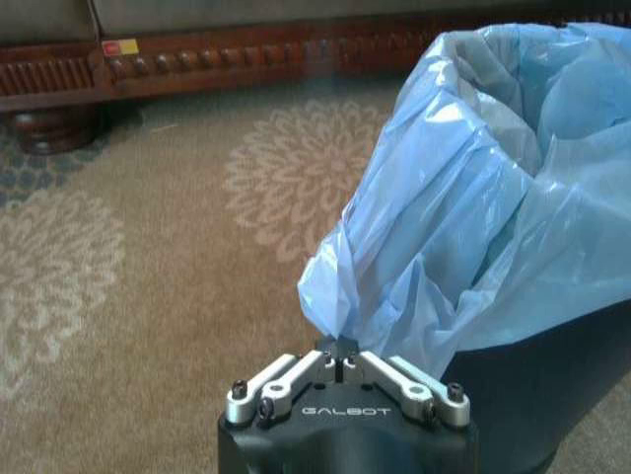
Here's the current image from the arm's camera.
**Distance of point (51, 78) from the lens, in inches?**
roughly 22.1in

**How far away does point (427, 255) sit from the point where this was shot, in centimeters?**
roughly 18.6cm

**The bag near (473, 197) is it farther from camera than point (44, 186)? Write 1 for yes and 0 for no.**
0

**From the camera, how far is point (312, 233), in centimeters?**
roughly 53.1cm

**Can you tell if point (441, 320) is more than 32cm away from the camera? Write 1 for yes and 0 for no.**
0

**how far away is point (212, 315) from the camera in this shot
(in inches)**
roughly 17.1in

